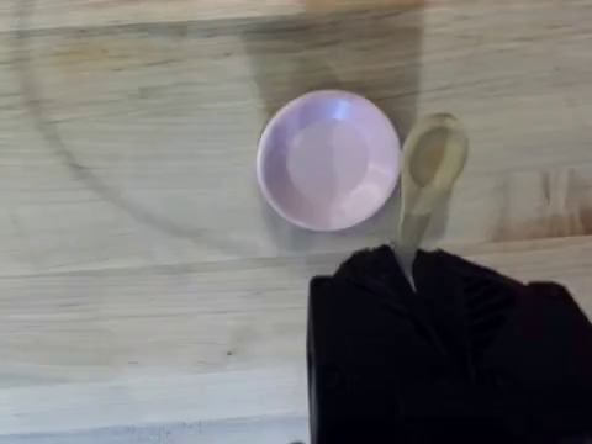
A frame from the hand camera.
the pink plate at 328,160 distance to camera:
0.250 m
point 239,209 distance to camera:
0.265 m
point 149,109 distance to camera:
0.239 m
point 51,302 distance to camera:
0.287 m
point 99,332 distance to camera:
0.299 m
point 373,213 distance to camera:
0.257 m
